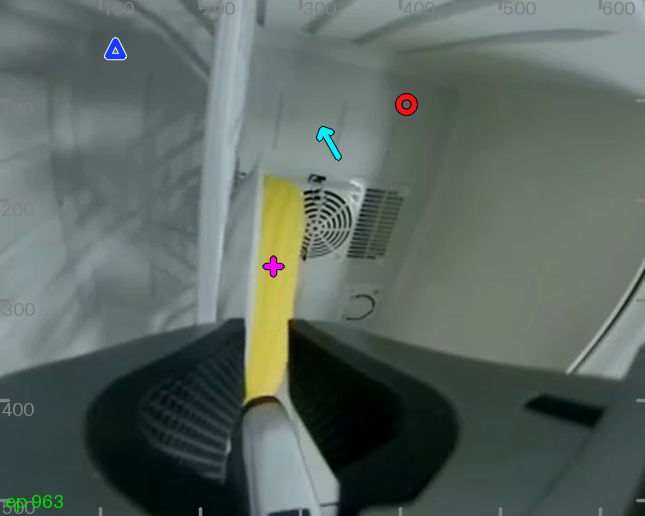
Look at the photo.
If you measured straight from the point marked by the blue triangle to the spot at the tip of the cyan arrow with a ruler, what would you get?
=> about 20.4 centimeters
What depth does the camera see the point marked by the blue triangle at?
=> about 14.4 centimeters
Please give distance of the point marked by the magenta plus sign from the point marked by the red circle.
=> about 20.0 centimeters
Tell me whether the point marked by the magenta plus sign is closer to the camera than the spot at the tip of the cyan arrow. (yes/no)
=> yes
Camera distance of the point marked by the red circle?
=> about 23.5 centimeters
